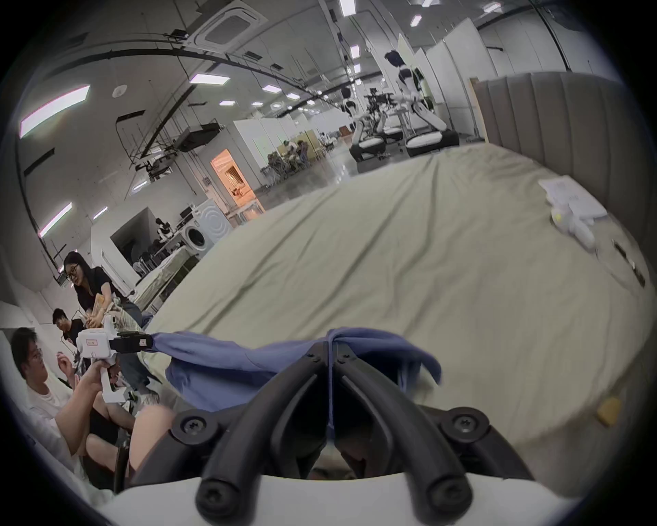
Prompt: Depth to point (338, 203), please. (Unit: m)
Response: 0.75

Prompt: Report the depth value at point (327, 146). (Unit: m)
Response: 7.30

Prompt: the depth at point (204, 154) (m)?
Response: 6.36

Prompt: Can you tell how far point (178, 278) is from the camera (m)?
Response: 2.01

